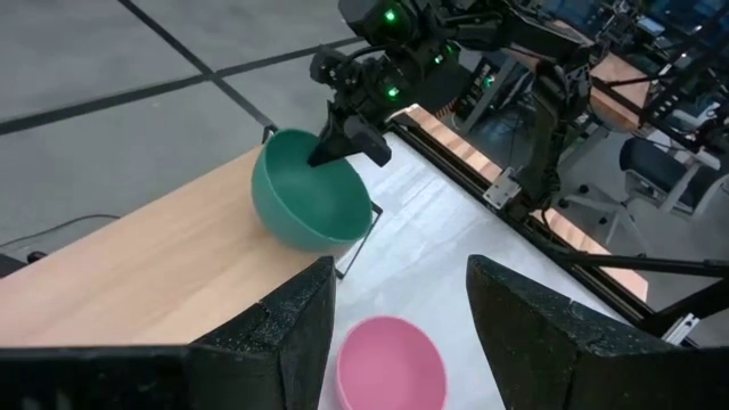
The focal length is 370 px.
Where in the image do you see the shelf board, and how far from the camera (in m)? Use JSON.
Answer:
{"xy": [138, 273], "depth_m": 0.344}

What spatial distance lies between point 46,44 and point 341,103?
2337 millimetres

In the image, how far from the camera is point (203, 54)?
7.591 ft

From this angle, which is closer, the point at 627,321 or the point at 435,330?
the point at 435,330

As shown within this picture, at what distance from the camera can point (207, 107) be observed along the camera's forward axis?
203.4cm

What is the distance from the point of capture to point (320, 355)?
86 mm

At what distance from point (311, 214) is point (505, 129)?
9.154 feet

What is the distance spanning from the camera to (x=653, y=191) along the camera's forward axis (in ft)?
7.44

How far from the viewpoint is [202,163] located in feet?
5.77

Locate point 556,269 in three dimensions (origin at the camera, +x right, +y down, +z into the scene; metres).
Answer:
(0.420, 0.136, 0.816)

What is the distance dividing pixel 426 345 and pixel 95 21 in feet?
8.92

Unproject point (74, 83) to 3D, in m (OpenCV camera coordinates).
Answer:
(-1.455, -0.618, 1.806)

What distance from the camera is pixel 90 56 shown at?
6.456 ft

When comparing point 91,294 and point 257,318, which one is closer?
point 257,318

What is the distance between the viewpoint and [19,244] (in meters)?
1.24

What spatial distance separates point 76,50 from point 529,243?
7.934ft

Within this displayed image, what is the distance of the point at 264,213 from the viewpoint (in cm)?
38.6

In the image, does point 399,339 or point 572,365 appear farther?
point 399,339
